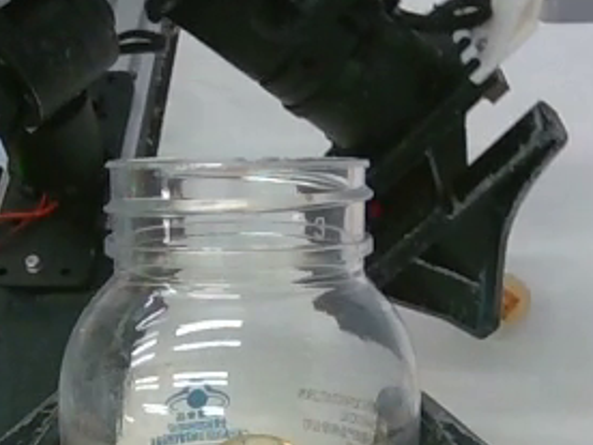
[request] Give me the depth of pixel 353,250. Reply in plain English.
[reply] The z-distance from the camera to pixel 353,250 is 111 millimetres.
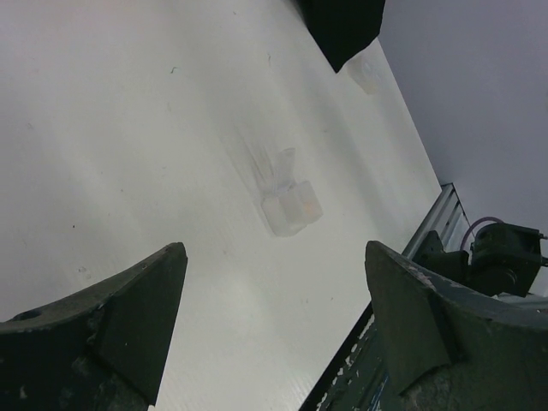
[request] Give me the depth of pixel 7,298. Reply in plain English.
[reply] The z-distance from the camera to pixel 7,298 is 170 millimetres.
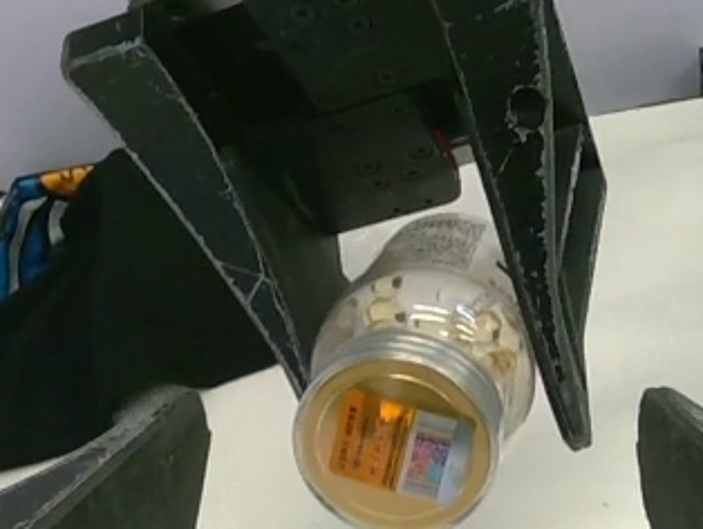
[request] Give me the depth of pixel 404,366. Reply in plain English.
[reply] The z-distance from the camera to pixel 404,366 is 159 millimetres.
